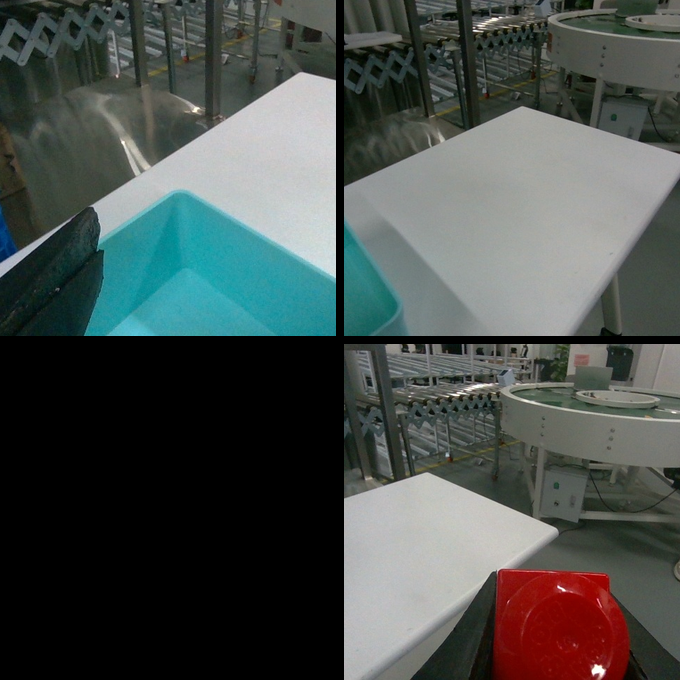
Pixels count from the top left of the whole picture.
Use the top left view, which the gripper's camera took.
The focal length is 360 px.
How far is the box at <217, 273> from the fingertips, broken down into sideways, up-down and forward-back in cm? A rough figure will do. Answer in JSON. Count right and up and forward as positive.
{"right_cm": -1, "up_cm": -22, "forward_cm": 15}
